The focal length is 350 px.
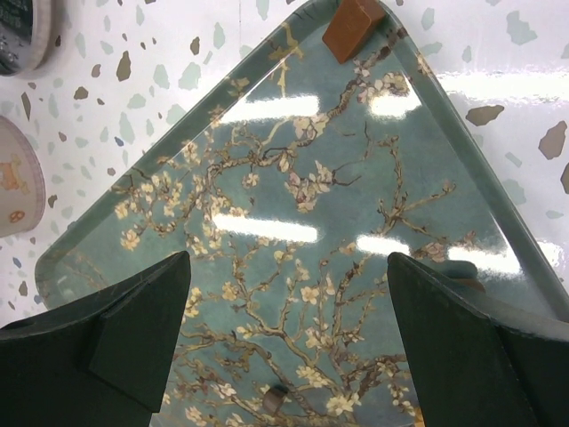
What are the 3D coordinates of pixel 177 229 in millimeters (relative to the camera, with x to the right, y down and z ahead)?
(-100, 9, 306)

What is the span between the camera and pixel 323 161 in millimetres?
242

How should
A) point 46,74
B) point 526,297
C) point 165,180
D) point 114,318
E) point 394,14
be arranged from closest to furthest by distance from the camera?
point 114,318
point 394,14
point 526,297
point 165,180
point 46,74

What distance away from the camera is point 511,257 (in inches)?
8.44

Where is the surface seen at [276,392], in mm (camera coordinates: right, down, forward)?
(-13, 151, 301)

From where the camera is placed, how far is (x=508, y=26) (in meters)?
0.189

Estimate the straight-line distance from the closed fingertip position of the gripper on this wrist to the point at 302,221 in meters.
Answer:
0.111

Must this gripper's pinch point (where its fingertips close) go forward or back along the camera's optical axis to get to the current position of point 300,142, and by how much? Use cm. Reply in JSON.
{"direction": "forward", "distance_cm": 9.5}

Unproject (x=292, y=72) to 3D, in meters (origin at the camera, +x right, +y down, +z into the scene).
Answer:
(0.001, -0.098, 0.234)

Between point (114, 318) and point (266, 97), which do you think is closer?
point (114, 318)

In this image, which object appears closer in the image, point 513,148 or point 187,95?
point 513,148

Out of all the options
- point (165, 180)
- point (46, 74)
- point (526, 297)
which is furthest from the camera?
point (46, 74)

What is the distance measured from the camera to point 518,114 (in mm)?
197

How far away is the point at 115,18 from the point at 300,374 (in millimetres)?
331

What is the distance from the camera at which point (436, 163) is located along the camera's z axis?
216 millimetres

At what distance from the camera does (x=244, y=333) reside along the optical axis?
0.307 metres

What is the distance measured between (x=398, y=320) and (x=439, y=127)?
130mm

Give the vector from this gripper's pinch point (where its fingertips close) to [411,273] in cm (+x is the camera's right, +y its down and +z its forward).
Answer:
(4.2, 0.1, -3.0)

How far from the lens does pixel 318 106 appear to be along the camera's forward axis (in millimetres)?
233

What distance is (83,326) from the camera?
0.245ft

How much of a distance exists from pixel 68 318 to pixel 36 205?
1.190 ft

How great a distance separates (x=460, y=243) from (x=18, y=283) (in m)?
0.504

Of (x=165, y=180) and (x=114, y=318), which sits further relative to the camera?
(x=165, y=180)

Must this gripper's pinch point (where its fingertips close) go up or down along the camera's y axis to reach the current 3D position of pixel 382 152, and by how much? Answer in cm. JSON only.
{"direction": "up", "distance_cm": 6.1}

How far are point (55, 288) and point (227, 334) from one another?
0.229 meters

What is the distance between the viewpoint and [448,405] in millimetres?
91

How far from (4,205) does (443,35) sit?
402 millimetres
